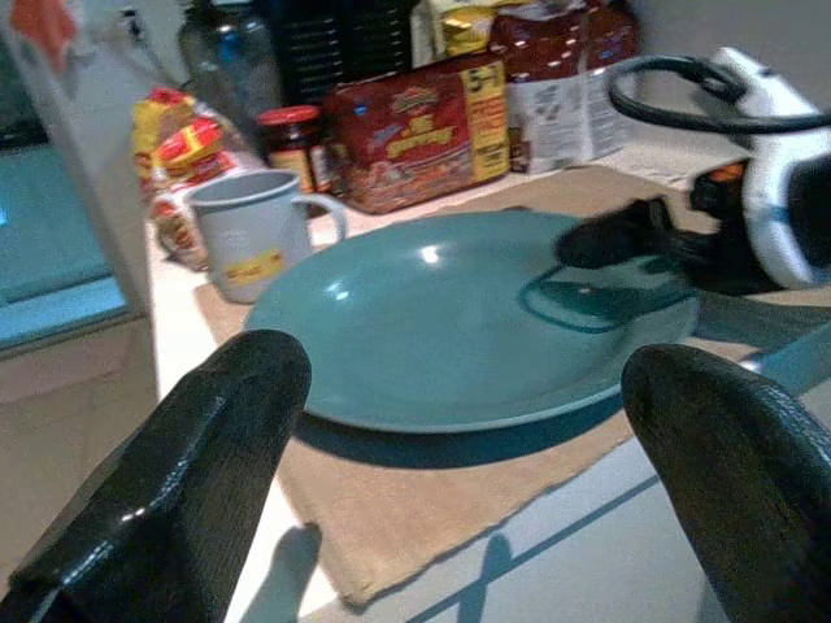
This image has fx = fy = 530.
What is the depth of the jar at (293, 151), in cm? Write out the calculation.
Actual span ≈ 5.8 cm
Edges: (267, 156), (323, 146)
Span in pixels = √((323 − 267)² + (156 − 146)²) = 57 px
Depth = focal length × actual span ÷ span in pixels = 530 × 5.8 ÷ 57 = 53.9 cm
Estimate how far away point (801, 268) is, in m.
0.21
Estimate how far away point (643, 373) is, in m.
0.10
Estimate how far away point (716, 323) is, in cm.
27.9
